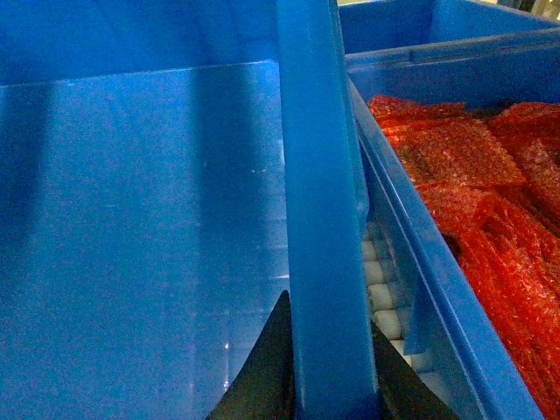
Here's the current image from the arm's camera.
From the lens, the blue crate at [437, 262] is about 20 cm away.
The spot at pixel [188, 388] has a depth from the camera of 20 cm.
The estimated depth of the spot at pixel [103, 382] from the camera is 21 cm.
